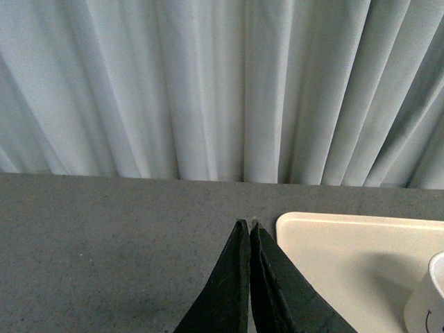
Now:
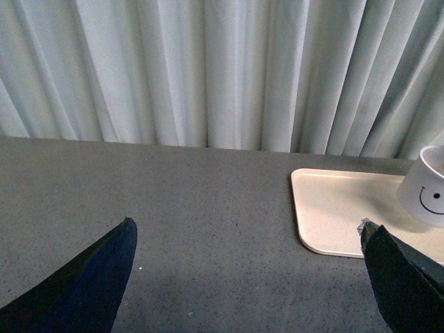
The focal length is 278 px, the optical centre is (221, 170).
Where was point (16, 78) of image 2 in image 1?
out of view
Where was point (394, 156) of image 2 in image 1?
[405, 184]
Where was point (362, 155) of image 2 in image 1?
[366, 184]
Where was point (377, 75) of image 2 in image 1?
[386, 90]
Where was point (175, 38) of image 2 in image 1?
[122, 47]
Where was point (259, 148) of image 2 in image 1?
[241, 179]
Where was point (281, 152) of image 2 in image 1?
[266, 184]
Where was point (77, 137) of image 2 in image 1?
[19, 170]
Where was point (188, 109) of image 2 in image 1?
[149, 133]
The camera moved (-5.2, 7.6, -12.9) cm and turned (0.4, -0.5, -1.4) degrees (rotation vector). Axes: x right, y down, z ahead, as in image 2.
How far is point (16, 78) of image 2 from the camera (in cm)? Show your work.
Match in image 1: out of view, so can't triangulate
Depth ≈ 63.7 cm
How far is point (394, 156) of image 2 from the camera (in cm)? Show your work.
Match in image 1: (405, 184)
Lens distortion: small
Corrected for the turn = (405, 184) rotated by (-0.4, 0.5, 1.4) degrees = (408, 191)
Disparity in y = 191 − 156 = 35 px
Pixels from centre = 191 − 170 = 21 px
Depth = (focal length × move down − pixels from centre × move ahead) / disparity = (278 × 7.6 − 21 × (-12.9)) / 35 = (2112.8 − (-270.9)) / 35 = 2383.7 / 35 = 68.1 cm
